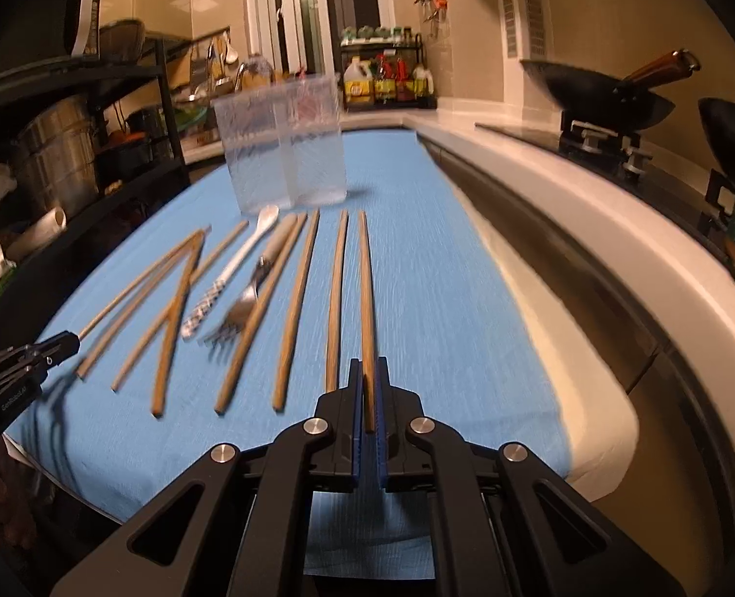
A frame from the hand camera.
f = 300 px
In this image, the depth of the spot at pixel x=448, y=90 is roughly 94.4cm.
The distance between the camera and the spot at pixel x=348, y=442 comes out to 7.6cm.
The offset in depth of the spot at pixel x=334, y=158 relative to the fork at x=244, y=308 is 12.7cm.
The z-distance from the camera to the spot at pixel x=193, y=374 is 15.1cm.
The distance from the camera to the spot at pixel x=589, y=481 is 9.5cm.
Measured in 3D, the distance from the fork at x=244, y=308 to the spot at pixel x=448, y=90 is 119.1cm.
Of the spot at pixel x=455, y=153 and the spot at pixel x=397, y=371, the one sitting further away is the spot at pixel x=455, y=153.
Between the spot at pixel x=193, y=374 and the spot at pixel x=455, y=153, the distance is 50.3cm.
